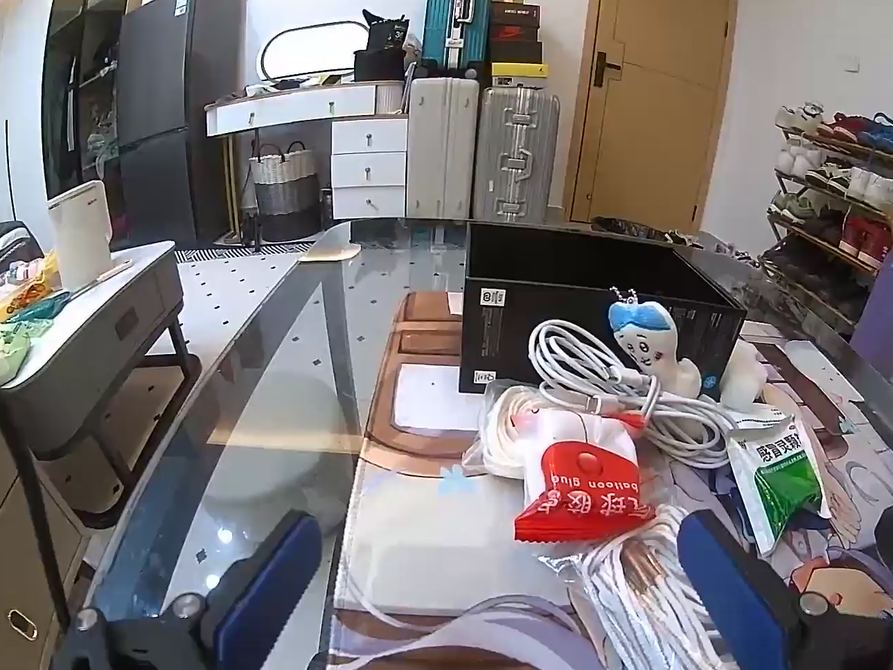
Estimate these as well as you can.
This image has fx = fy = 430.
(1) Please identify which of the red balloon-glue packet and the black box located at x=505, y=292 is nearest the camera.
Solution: red balloon-glue packet
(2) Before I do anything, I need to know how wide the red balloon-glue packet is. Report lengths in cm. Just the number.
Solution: 4.8
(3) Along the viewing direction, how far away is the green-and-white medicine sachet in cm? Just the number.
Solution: 19.1
